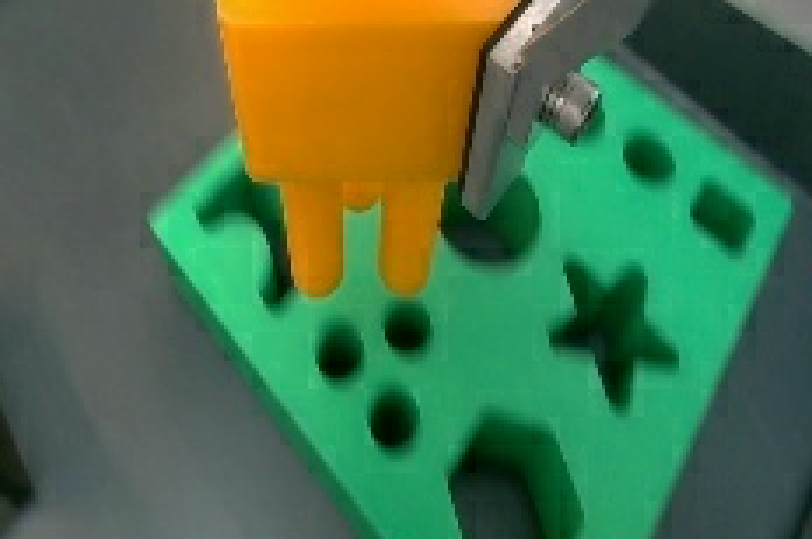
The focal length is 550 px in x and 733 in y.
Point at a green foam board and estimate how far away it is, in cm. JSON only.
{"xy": [589, 337], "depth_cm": 28.8}
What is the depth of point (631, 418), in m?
0.227
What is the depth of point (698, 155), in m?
0.285
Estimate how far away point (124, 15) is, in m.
0.404
